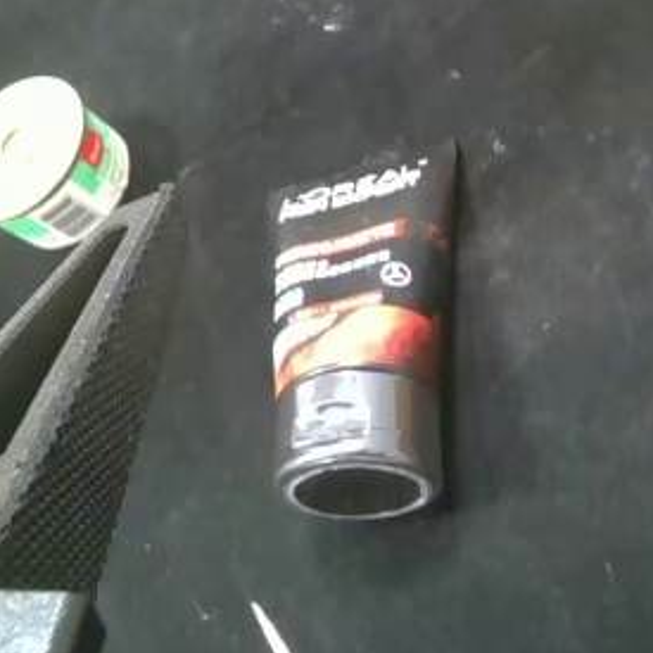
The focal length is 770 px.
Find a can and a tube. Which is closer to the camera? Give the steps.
Can: at (41, 155), depth ≈ 30.8 cm
Tube: at (362, 222), depth ≈ 26.2 cm
Depths: 26.2 < 30.8
Closer to the camera: tube
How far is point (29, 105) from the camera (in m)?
0.321
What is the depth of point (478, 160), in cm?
28.2
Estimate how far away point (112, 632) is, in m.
0.257
